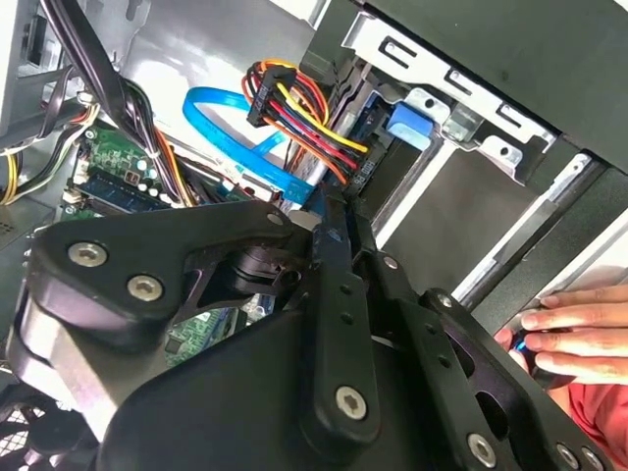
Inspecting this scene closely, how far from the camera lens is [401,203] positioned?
165 millimetres

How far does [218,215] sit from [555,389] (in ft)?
1.34

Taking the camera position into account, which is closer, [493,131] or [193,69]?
[493,131]

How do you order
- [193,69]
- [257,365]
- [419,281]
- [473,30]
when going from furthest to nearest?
[193,69] > [419,281] > [473,30] > [257,365]

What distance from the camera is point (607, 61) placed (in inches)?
4.72

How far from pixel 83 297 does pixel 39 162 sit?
1.031 ft

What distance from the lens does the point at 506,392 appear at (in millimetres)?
93

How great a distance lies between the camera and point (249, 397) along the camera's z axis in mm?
64

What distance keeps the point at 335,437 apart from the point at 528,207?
0.13m

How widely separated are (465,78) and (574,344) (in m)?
0.31

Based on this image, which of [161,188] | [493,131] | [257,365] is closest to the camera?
[257,365]

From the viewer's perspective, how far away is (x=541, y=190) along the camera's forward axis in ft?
0.47

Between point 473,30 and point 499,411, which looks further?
point 473,30

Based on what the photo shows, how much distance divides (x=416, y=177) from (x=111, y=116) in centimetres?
16.1

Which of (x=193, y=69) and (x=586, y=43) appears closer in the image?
(x=586, y=43)

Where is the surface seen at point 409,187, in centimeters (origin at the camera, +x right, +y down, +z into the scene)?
(4.1, -1.9, 16.2)

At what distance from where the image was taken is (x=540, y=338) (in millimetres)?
359

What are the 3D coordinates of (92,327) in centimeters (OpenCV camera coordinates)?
(-3.7, 1.6, 6.5)

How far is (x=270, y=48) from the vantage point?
0.28m

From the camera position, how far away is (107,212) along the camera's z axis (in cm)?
31.7

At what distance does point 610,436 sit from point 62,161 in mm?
755

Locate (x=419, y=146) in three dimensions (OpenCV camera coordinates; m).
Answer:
(0.040, -0.033, 0.147)

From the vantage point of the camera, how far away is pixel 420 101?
0.14m
